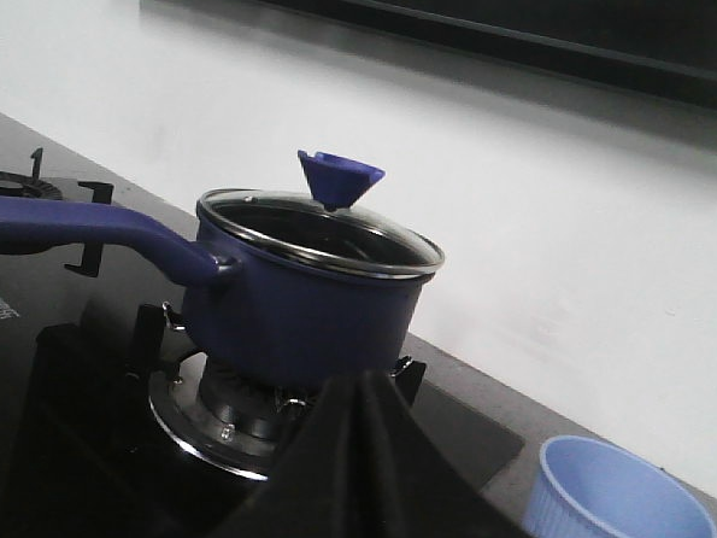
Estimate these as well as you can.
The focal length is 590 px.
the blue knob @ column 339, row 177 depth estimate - 0.376 metres
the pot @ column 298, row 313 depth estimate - 0.341 metres
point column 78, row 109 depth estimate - 1.049 metres
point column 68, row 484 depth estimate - 0.333 metres
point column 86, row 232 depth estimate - 0.273 metres
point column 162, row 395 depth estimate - 0.417 metres
